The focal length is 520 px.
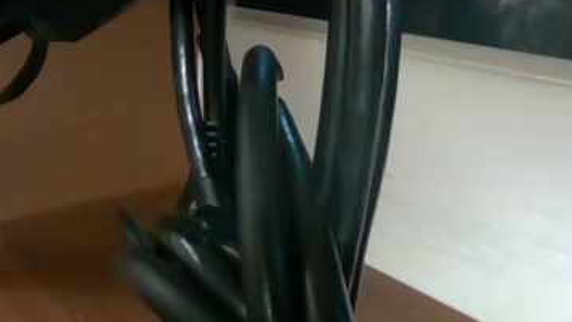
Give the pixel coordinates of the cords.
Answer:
(271, 207)

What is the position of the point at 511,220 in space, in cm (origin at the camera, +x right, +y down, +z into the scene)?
(30.9, 8.1, 67.5)

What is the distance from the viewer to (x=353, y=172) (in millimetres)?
88

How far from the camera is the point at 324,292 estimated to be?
8.0 centimetres

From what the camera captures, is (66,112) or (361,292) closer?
(361,292)

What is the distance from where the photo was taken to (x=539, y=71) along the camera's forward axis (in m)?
0.626

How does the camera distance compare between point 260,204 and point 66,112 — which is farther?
point 66,112

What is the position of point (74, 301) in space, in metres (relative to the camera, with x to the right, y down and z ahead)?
(-0.286, 0.194, 0.750)

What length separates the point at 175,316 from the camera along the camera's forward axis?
95 millimetres

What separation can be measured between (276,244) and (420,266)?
30.23 inches

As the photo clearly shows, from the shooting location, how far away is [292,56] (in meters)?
0.945

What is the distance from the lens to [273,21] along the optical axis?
0.974m

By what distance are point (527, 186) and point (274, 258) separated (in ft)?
2.148

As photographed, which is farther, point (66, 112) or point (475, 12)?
point (66, 112)

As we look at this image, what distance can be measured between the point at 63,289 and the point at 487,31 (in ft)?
2.349

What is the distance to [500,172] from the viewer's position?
26.66 inches

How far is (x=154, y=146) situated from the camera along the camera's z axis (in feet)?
3.703

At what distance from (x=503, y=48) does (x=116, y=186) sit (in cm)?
77.6
